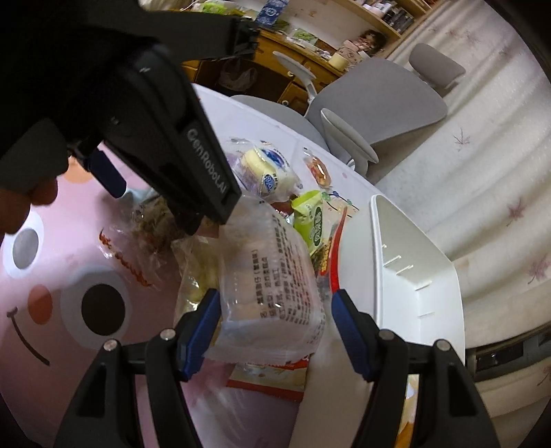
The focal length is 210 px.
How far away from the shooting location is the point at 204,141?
0.237 feet

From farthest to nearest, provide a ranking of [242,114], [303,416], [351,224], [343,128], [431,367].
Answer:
[343,128] → [242,114] → [351,224] → [303,416] → [431,367]

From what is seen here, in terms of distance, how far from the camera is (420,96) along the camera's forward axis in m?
0.457

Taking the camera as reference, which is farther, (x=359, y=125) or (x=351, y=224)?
(x=359, y=125)

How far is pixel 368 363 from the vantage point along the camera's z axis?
6.3cm

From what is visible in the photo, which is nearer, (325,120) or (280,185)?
(280,185)

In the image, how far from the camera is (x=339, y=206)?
31.6cm

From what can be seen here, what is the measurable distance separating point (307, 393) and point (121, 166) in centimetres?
29.3

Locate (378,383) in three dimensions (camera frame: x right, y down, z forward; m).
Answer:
(0.033, 0.047, 0.050)

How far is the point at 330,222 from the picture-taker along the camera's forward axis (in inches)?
11.38

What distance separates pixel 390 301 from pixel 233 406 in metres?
0.259

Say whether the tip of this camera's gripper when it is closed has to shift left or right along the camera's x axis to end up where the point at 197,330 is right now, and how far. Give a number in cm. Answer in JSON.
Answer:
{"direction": "left", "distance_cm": 3.4}

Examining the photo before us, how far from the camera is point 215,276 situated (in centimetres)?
13.3

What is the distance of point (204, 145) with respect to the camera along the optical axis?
0.073 metres

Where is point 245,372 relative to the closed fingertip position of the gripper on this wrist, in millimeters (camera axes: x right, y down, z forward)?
(-26, 71, 12)

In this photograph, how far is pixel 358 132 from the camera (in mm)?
607

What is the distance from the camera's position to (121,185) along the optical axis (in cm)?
14.8

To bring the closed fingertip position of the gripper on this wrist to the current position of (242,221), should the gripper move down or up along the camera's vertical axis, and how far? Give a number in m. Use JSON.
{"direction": "up", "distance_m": 0.047}

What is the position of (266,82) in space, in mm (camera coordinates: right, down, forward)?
(-74, -1080, 1186)

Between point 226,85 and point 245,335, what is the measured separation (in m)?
1.557

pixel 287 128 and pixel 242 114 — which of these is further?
pixel 287 128

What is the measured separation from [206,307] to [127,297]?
0.317 feet

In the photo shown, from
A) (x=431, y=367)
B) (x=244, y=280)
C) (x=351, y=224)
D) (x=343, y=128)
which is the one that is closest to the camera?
(x=431, y=367)

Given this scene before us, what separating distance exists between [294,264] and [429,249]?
0.818ft

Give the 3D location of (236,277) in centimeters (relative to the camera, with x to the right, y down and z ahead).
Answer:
(-2.2, 2.2, 11.2)

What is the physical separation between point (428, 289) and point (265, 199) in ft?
1.076

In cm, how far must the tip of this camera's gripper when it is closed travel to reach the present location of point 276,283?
2.4
